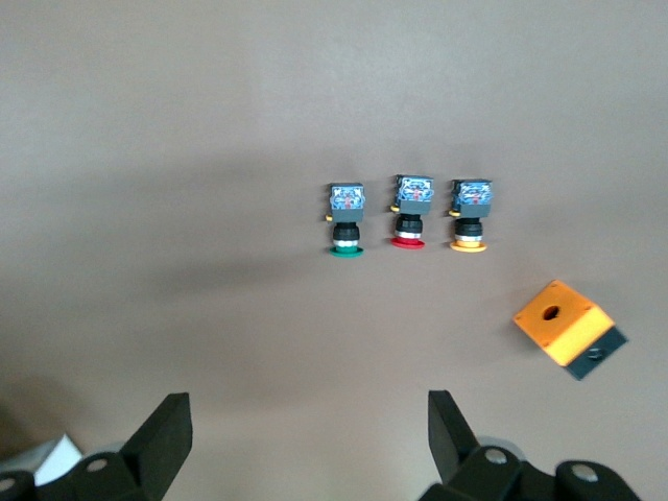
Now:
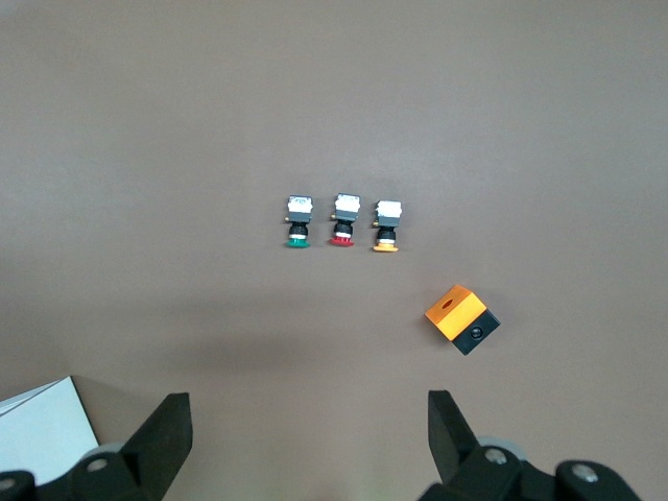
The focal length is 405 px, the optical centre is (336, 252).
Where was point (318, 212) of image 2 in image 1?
[371, 200]
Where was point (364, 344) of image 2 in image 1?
[436, 361]
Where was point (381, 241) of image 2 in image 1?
[463, 239]
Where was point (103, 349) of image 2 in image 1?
[101, 399]
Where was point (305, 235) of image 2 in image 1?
[356, 240]
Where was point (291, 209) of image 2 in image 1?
[335, 205]
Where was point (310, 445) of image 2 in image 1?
[372, 471]
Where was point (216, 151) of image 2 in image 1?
[210, 123]
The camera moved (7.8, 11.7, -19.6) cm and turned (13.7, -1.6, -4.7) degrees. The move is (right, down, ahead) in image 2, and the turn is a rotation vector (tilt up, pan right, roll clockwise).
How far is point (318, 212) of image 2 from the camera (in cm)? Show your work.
Same point in image 1: (371, 200)
Lens distortion: small
With the camera's turn undone = (371, 200) rotated by (-13.7, 1.6, 4.7) degrees = (383, 301)
Shift in y = 301 - 212 = 89 px
Pixels from centre = 301 - 252 = 49 px
Depth = (focal length · move down - pixels from centre · move ahead) / shift = (405 · 11.7 - 49 · (-19.6)) / 89 = (4738.5 - (-960.4)) / 89 = 5698.9 / 89 = 64.0 cm
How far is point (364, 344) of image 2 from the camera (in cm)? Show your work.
Same point in image 1: (436, 361)
Lens distortion: small
With the camera's turn undone = (436, 361) rotated by (-13.7, 1.6, 4.7) degrees = (445, 485)
Shift in y = 485 - 344 = 141 px
Pixels from centre = 485 - 252 = 233 px
Depth = (focal length · move down - pixels from centre · move ahead) / shift = (405 · 11.7 - 233 · (-19.6)) / 141 = (4738.5 - (-4566.8)) / 141 = 9305.3 / 141 = 66.0 cm
